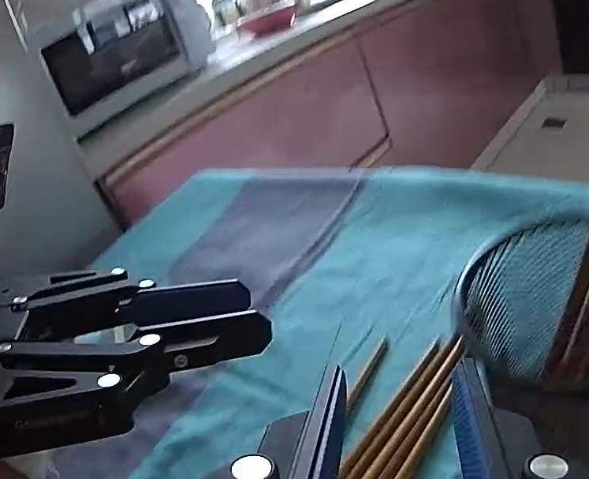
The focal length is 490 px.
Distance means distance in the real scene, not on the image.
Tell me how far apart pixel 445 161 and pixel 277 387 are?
1.36 m

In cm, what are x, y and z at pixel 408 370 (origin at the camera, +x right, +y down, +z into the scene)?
(6.2, 7.4, 26.0)

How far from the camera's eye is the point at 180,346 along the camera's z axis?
166 mm

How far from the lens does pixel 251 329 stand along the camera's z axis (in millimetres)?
189

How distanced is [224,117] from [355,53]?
16.46 inches

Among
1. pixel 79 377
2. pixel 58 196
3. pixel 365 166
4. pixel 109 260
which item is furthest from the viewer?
pixel 365 166

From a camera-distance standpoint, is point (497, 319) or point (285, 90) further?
point (285, 90)

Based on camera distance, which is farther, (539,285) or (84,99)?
(84,99)

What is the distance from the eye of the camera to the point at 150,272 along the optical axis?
488 mm

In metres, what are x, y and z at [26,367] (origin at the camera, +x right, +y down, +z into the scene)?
(-0.090, 0.039, 0.138)

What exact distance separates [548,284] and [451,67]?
1.47 m

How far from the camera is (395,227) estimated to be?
0.38 meters

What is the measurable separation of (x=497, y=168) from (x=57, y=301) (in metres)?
1.79

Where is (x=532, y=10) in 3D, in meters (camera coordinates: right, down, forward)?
(1.043, -1.084, 1.864)

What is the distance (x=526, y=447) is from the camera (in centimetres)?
7.8

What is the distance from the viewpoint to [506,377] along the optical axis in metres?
0.12

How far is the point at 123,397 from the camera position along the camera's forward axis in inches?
5.20

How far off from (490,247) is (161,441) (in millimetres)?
242

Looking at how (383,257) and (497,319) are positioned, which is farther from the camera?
(383,257)

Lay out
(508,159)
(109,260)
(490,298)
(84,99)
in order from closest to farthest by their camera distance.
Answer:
1. (490,298)
2. (109,260)
3. (84,99)
4. (508,159)

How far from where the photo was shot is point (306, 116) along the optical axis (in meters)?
1.05

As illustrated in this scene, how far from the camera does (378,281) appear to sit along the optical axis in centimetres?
33.3

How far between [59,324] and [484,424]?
17.1 centimetres
